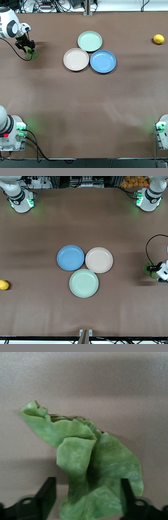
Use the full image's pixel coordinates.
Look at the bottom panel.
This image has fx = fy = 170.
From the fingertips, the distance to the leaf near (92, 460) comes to 0.033 m.
